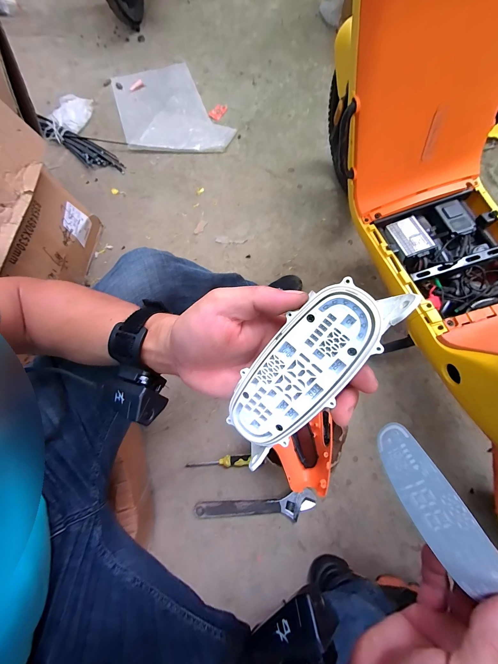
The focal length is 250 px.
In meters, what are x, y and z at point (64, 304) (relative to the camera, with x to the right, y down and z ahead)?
(-0.189, -0.028, 0.259)

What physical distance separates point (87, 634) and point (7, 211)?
719 mm

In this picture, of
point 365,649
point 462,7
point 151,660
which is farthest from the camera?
point 462,7

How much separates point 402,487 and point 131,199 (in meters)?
1.135

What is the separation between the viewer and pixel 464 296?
0.524 metres

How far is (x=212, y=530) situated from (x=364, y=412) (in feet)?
1.677

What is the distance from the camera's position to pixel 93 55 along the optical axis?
1.200 meters

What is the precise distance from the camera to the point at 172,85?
1.149 m

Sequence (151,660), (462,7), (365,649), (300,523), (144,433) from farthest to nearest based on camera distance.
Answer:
(144,433) > (300,523) > (462,7) > (151,660) > (365,649)

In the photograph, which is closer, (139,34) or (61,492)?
(61,492)

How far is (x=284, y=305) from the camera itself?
16.5 cm

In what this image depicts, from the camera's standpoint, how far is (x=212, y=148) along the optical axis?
103.5 centimetres

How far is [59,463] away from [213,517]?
1.518ft

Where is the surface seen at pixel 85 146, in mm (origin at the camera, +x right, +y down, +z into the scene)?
(-646, -731, 999)

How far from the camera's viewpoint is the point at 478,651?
0.448 feet

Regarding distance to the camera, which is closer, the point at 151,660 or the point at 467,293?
the point at 151,660

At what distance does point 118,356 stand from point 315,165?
1103 mm

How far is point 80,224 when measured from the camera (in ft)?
2.568

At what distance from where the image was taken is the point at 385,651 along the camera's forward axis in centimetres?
16.7

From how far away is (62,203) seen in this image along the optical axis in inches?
28.57

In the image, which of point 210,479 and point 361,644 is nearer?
point 361,644

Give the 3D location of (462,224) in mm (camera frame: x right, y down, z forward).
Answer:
(495, -250, 588)

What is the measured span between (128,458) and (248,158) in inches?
45.19
